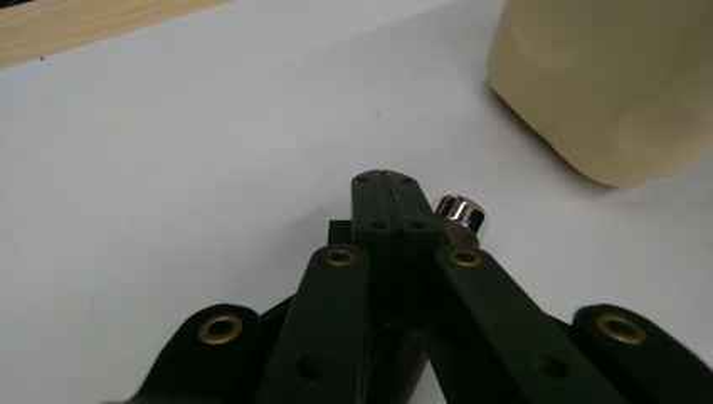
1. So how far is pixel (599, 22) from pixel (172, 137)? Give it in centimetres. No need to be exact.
approximately 15 centimetres
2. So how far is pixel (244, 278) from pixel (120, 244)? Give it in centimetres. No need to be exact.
approximately 4 centimetres
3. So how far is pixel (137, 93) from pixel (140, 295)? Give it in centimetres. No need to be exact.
approximately 9 centimetres
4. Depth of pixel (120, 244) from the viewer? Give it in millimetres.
approximately 118 millimetres
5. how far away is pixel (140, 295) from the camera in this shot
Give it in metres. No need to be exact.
approximately 0.11 metres
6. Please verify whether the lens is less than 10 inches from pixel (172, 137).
yep
